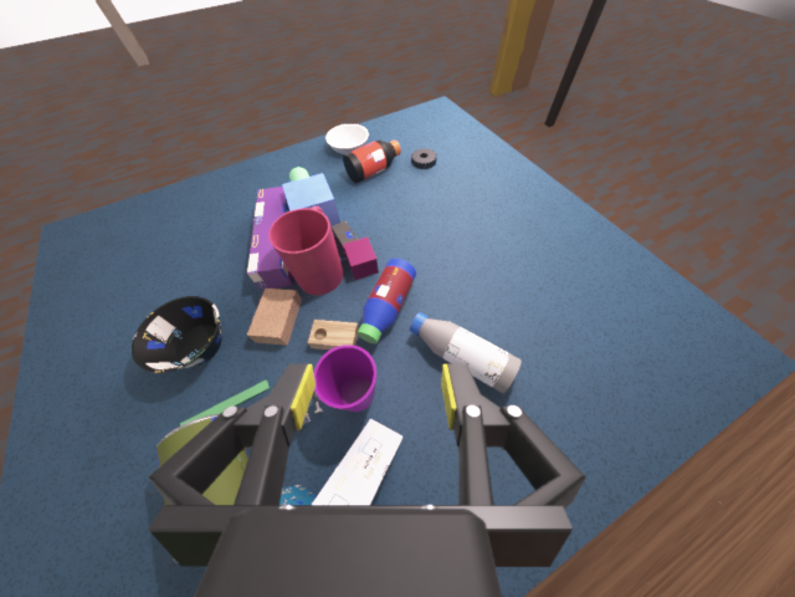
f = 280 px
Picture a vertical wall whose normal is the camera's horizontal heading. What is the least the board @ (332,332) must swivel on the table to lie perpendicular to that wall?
81°

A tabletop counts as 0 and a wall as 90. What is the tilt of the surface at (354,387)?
0°

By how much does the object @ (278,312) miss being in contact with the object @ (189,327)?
3.4 centimetres

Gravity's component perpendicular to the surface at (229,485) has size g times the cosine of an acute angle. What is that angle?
49°

